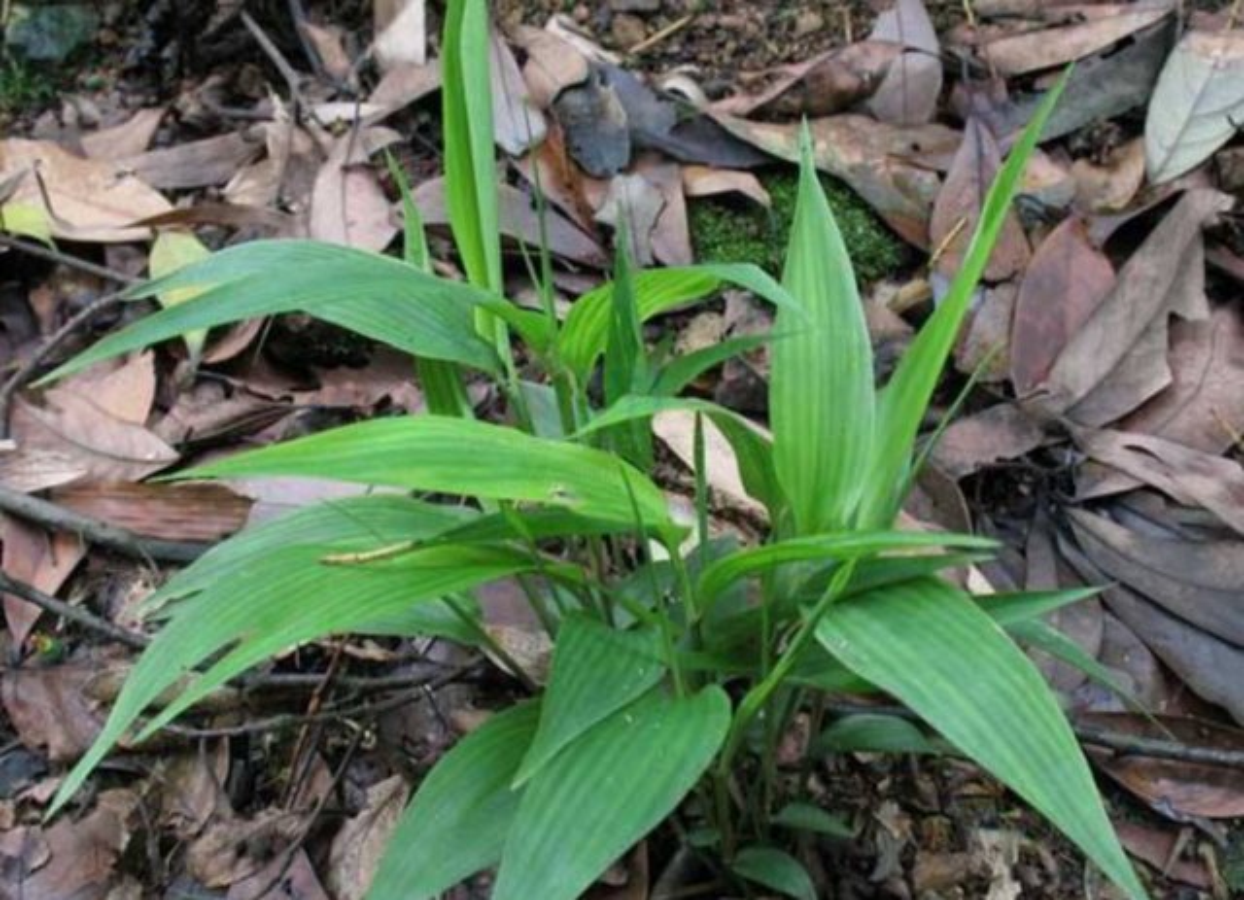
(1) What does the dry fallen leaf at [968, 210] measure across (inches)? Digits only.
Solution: 1.6
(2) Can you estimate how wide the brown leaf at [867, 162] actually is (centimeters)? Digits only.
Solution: 3.8
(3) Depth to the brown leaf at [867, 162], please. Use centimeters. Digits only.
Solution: 119.0
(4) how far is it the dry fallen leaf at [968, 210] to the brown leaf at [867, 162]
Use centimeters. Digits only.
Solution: 6.4
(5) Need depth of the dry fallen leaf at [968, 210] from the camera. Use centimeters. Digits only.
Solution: 115.9
